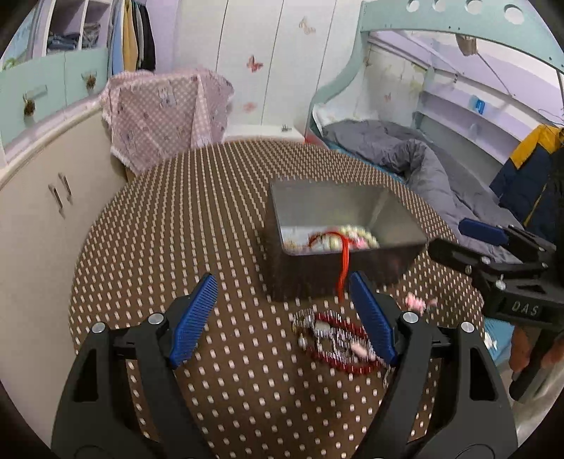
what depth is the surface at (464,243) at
About 57.8 cm.
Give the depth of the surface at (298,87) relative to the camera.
It's 143.9 cm away.
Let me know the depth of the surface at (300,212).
Depth: 23.6 cm.
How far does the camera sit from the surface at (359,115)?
165.7 cm.
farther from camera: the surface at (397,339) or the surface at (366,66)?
The farther one is the surface at (366,66).
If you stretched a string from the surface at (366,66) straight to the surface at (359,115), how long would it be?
Close to 45.9 cm.
